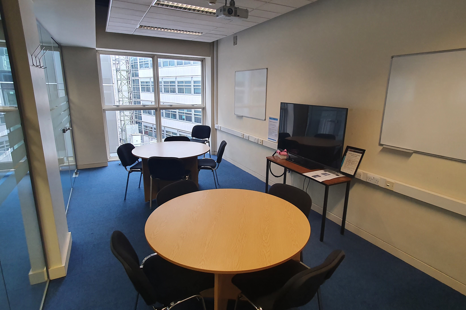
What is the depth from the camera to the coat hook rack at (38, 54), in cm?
224.0
